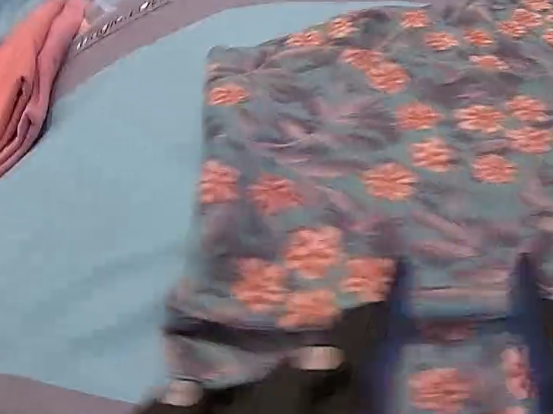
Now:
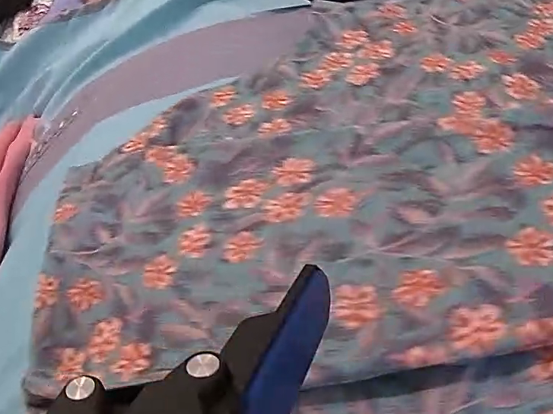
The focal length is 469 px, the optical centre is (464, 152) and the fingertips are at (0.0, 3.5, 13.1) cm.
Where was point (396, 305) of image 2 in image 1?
out of view
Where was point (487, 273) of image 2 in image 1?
out of view
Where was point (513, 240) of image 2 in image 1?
out of view
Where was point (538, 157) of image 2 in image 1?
out of view
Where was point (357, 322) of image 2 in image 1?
out of view
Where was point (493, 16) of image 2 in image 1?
out of view
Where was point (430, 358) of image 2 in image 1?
out of view
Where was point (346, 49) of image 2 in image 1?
[534, 10]
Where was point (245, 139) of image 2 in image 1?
[460, 65]
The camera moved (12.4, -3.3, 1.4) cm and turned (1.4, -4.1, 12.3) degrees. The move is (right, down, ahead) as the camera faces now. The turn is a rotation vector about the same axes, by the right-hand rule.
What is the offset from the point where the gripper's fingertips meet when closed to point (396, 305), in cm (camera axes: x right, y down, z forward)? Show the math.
In image 1: out of view, so can't triangulate
Estimated depth ≈ 16.3 cm
Right of the camera ≈ -2.5 cm
Down from the camera ≈ 5.6 cm
Offset = (right, down, depth) - fingertips = (-2.5, 5.6, 16.3) - (0.0, 3.5, 13.1) = (-2.5, 2.1, 3.2) cm
If I closed now, would that point be between the fingertips? no
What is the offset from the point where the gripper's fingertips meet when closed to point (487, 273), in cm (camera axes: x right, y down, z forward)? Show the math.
In image 1: out of view, so can't triangulate
Estimated depth ≈ 17.2 cm
Right of the camera ≈ 0.9 cm
Down from the camera ≈ 4.6 cm
Offset = (right, down, depth) - fingertips = (0.9, 4.6, 17.2) - (0.0, 3.5, 13.1) = (0.9, 1.1, 4.1) cm
If I closed now, would that point be between the fingertips? no
